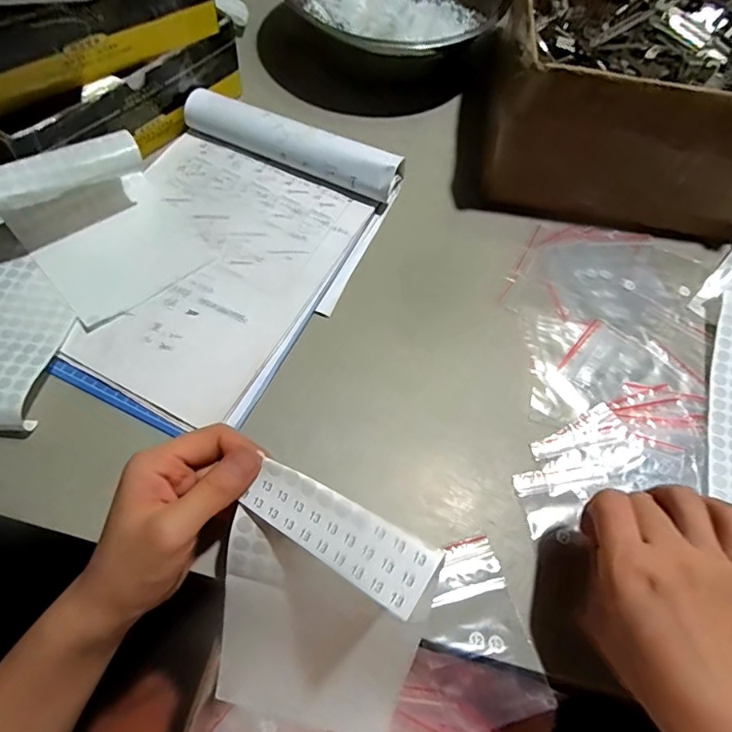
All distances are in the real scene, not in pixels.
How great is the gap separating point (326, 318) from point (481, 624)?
10.22 inches

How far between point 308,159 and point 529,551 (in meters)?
0.387

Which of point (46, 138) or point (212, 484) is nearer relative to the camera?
point (212, 484)

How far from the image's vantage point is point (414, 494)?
0.355 metres

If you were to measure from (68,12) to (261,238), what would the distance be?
0.206 meters

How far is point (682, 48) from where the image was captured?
0.508 meters

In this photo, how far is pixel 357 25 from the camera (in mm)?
563

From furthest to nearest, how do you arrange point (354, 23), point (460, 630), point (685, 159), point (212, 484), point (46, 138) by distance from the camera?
point (354, 23) > point (685, 159) > point (46, 138) > point (460, 630) > point (212, 484)

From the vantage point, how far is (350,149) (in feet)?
1.502

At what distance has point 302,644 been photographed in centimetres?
30.0

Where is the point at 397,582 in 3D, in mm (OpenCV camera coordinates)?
(15, 109, 237)

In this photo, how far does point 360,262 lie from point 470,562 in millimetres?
267

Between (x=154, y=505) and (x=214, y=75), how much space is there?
1.422ft

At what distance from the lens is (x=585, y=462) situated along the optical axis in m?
0.369

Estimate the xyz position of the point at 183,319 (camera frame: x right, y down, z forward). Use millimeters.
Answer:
(-149, -37, 389)

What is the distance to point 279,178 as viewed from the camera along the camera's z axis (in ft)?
1.547

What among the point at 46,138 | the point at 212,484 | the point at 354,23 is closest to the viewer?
the point at 212,484

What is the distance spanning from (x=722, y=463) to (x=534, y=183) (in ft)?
0.933

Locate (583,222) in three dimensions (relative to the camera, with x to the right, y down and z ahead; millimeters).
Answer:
(212, -139, 497)

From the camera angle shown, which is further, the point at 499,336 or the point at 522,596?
the point at 499,336

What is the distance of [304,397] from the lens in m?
0.384

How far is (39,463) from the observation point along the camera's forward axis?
0.585 meters

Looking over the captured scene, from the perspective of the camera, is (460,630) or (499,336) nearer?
(460,630)
